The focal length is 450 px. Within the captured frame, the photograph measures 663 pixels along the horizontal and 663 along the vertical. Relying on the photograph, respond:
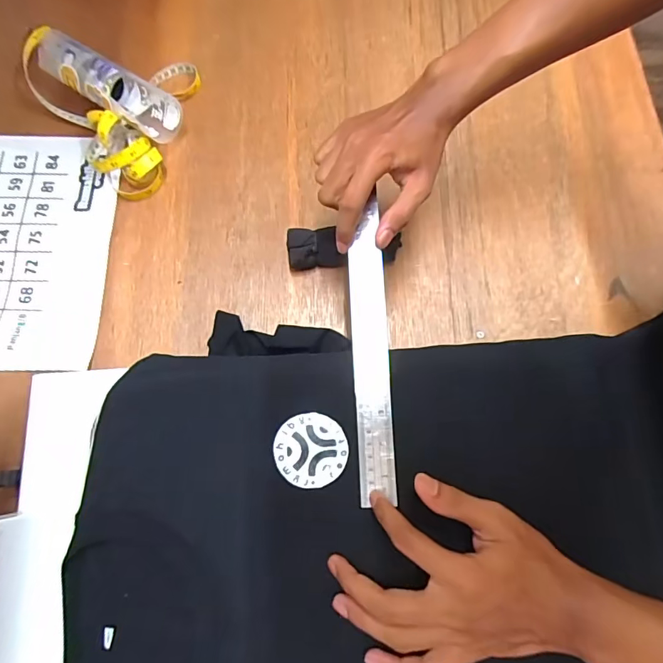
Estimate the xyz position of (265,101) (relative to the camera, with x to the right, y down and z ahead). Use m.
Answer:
(-0.086, -0.298, 0.577)

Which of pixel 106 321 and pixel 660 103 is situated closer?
pixel 106 321

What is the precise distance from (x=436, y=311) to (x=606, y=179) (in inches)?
11.23

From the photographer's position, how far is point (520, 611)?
0.954ft

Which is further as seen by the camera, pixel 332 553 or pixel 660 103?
pixel 660 103

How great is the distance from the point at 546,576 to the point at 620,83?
24.62 inches

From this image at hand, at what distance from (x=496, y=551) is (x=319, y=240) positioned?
0.339 m

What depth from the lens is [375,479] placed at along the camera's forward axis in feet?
1.166

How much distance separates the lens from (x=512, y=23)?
35.8cm

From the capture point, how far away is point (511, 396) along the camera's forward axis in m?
0.426

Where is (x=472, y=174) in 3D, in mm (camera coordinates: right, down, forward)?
(177, -196, 557)

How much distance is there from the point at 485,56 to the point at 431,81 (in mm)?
46

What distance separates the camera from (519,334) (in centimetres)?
50.0

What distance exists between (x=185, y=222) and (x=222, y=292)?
0.100 meters

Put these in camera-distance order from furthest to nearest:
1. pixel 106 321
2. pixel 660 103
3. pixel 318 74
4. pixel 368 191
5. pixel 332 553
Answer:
pixel 660 103 → pixel 318 74 → pixel 106 321 → pixel 368 191 → pixel 332 553

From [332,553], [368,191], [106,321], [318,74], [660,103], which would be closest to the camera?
[332,553]

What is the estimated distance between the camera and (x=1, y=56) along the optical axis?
25.24 inches

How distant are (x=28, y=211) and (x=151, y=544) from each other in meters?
0.419

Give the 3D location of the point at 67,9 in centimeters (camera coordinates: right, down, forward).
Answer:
(-36.7, -44.7, 61.9)

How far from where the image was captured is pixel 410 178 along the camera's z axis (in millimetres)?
391

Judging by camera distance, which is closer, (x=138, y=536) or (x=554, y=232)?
(x=138, y=536)

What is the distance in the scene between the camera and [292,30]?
61.5 cm

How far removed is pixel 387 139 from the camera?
373mm
